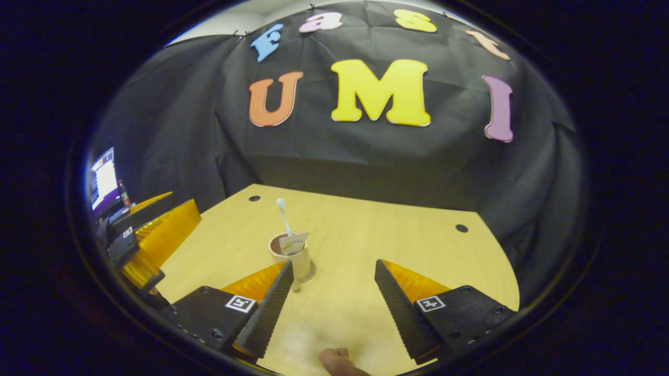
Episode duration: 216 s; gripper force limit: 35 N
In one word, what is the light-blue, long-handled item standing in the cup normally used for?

Brushing

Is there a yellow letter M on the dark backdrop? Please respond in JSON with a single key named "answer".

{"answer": "yes"}

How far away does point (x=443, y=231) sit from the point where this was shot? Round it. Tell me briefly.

The camera sees point (x=443, y=231) at a depth of 49 cm.

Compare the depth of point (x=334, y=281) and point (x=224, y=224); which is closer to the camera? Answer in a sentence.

Of point (x=224, y=224) and point (x=334, y=281), the one nearer the lens is point (x=334, y=281).

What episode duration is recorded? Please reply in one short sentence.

The recorded episode duration is 216 s.

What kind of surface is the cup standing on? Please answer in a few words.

A light wooden tabletop

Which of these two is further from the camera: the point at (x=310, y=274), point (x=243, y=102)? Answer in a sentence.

Between point (x=243, y=102) and the point at (x=310, y=274), the one that lies farther from the camera is point (x=243, y=102).

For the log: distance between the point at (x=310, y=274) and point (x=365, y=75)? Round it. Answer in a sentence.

The segment joining the point at (x=310, y=274) and point (x=365, y=75) has a length of 74 cm.

